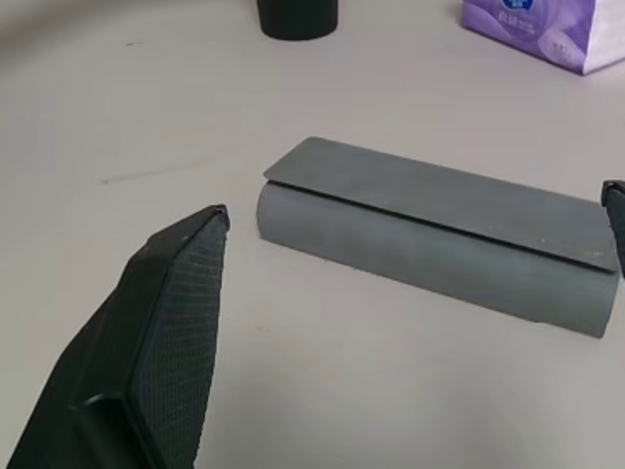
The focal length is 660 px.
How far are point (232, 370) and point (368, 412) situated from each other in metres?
0.055

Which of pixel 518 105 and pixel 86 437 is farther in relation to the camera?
pixel 518 105

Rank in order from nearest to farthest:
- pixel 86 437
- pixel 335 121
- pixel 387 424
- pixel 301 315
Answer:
pixel 86 437, pixel 387 424, pixel 301 315, pixel 335 121

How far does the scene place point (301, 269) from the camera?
0.299 meters

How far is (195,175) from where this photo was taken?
0.362 metres

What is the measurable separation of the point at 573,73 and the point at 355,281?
25.1cm

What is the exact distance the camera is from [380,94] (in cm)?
42.4

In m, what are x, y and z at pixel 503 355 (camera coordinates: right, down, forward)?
(0.074, 0.047, 0.253)

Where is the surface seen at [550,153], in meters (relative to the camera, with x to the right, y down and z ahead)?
(0.133, -0.045, 0.358)

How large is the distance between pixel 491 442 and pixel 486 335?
0.161 ft

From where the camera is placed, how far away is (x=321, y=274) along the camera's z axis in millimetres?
296

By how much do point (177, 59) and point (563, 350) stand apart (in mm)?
345

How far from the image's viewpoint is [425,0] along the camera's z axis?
0.555m

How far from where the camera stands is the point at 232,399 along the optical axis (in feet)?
0.812

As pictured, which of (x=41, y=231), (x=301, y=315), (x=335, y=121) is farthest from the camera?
(x=335, y=121)

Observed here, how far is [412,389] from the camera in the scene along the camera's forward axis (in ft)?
0.802

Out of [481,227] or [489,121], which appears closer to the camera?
[481,227]

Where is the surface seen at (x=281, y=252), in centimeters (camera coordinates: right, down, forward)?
(-1.4, 0.8, 30.9)

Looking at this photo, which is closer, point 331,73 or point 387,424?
point 387,424

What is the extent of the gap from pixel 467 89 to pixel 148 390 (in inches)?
14.67

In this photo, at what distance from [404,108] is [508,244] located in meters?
0.172

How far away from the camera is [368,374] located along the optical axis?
25.2cm

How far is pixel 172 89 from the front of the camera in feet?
1.447
